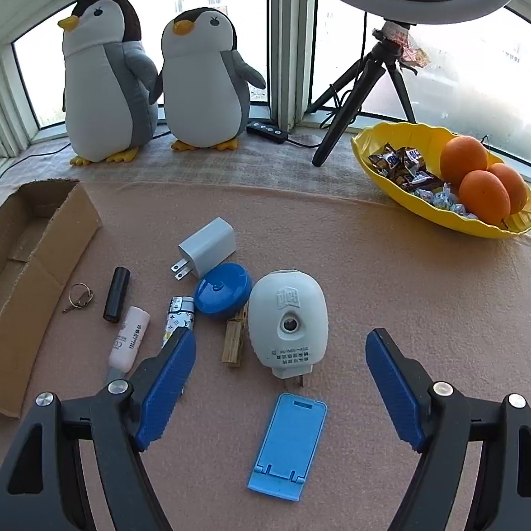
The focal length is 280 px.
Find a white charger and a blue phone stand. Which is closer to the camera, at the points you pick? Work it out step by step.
White charger: at (207, 247), depth ≈ 22.8 cm
Blue phone stand: at (288, 448), depth ≈ 15.8 cm
Comparison: 15.8 < 22.8
Closer: blue phone stand
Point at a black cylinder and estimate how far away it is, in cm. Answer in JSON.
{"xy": [117, 295], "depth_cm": 21.9}
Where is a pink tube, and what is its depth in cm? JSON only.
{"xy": [130, 338], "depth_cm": 19.2}
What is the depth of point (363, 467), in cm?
15.1
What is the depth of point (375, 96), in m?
0.396
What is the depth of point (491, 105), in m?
0.338
